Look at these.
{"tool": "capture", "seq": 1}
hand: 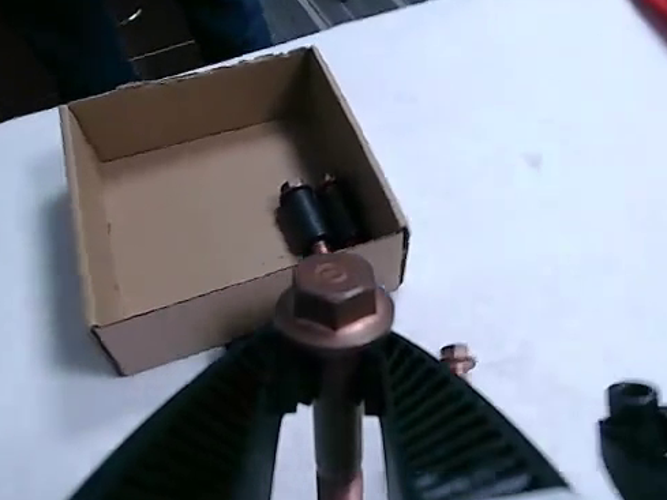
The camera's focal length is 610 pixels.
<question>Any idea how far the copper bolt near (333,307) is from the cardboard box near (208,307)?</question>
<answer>192 millimetres.</answer>
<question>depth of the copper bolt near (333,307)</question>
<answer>118 millimetres.</answer>
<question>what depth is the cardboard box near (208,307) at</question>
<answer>299 millimetres.</answer>
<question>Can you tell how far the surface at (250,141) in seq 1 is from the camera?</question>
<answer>420 millimetres.</answer>
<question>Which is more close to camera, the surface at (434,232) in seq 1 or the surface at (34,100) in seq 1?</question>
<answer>The surface at (434,232) in seq 1.</answer>
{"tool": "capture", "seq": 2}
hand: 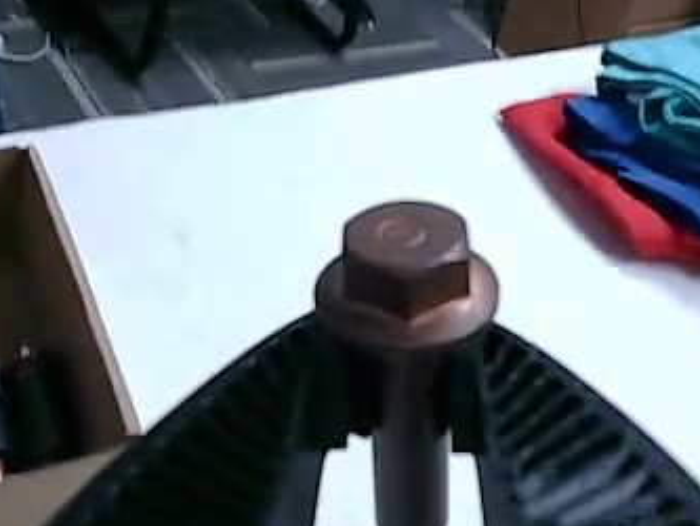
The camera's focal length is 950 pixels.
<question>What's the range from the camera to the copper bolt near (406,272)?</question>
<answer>120 millimetres.</answer>
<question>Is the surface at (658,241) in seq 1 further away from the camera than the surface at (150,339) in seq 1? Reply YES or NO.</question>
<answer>YES.</answer>
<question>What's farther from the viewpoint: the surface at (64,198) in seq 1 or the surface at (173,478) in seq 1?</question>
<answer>The surface at (64,198) in seq 1.</answer>
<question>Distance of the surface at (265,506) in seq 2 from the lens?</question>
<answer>96 millimetres.</answer>
